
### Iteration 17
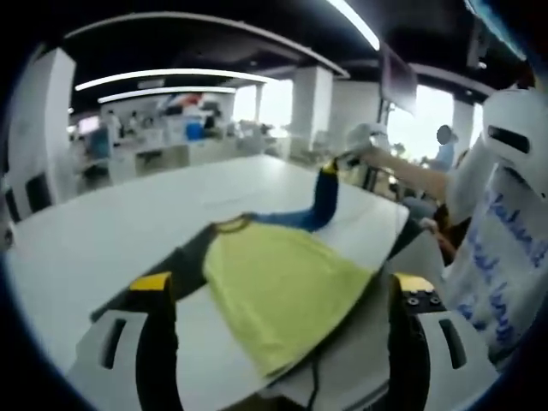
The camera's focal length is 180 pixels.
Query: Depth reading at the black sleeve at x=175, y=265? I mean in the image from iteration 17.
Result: Approx. 37.2 centimetres.
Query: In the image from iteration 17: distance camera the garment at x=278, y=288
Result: Approx. 35.8 centimetres.

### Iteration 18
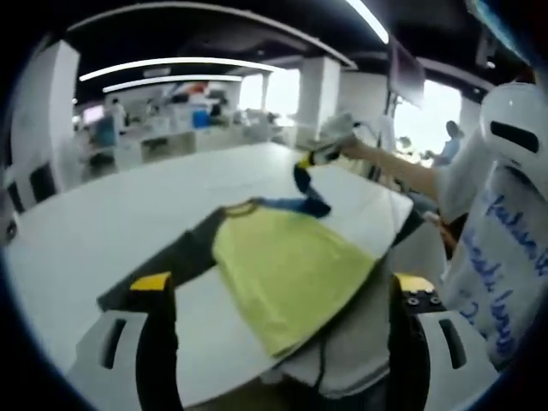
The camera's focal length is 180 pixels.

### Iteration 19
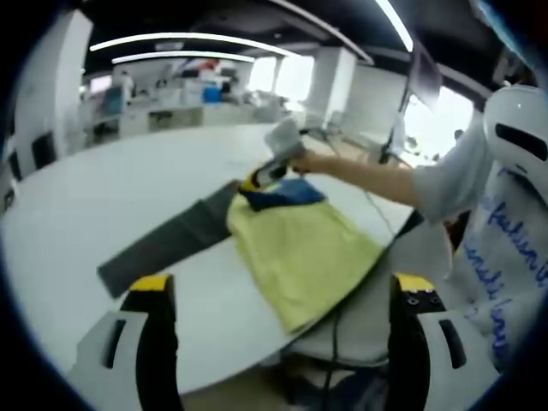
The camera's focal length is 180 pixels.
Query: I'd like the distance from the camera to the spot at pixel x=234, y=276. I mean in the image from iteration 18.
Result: Approx. 33.6 centimetres.
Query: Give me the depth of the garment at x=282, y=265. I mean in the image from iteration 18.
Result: Approx. 39.0 centimetres.

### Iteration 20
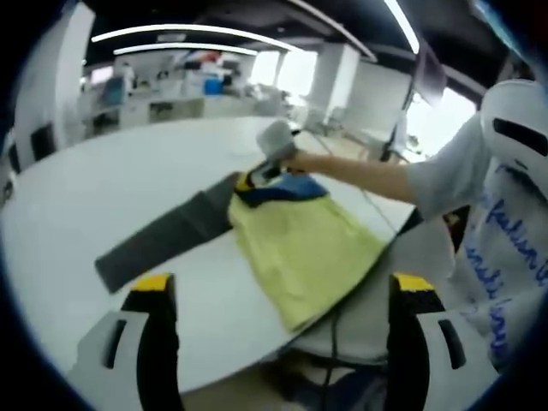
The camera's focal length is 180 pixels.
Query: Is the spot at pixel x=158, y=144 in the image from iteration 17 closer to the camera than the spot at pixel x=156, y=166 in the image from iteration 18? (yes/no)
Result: No.
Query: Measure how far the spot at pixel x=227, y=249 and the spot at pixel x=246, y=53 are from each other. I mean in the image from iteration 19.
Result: Approx. 673.1 centimetres.
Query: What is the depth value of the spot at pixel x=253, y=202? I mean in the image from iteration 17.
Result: Approx. 71.9 centimetres.
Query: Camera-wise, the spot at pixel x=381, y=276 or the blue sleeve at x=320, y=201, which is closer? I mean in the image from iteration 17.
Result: The spot at pixel x=381, y=276.
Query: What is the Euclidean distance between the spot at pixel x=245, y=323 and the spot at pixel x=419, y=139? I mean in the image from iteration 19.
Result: Approx. 455.4 centimetres.
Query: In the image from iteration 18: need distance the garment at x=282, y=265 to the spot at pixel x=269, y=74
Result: Approx. 620.0 centimetres.
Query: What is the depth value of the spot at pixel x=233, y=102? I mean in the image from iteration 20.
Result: Approx. 226.2 centimetres.
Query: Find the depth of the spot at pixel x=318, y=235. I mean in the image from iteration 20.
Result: Approx. 41.5 centimetres.
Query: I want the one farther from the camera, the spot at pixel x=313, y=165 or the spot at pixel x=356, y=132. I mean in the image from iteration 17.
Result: The spot at pixel x=313, y=165.
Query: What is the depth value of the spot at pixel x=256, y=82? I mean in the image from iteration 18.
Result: Approx. 514.9 centimetres.
